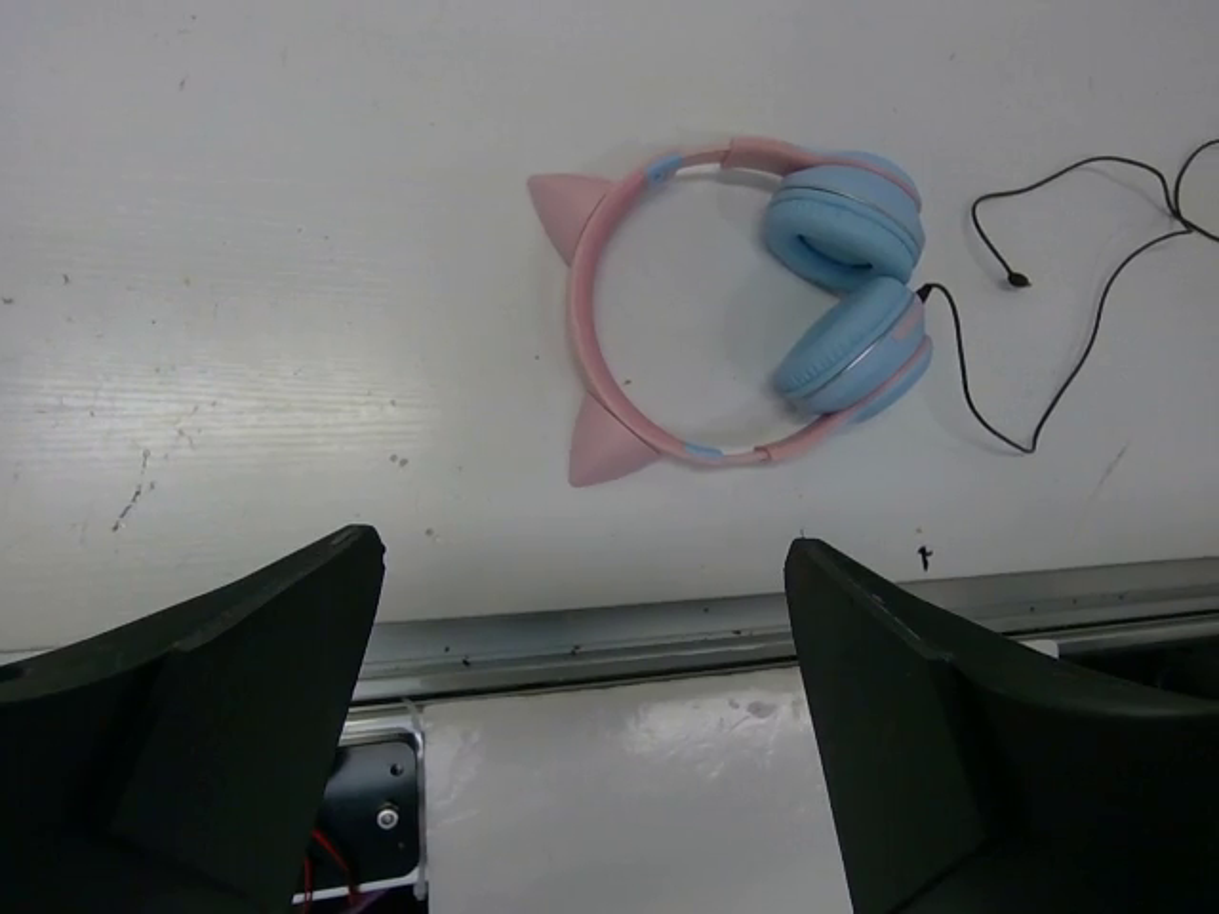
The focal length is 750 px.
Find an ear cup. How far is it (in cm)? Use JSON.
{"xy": [844, 227], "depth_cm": 38.5}
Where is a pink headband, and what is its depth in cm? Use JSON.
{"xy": [616, 438], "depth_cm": 41.8}
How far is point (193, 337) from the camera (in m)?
0.362
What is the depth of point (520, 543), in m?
0.403
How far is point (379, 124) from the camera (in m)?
0.388
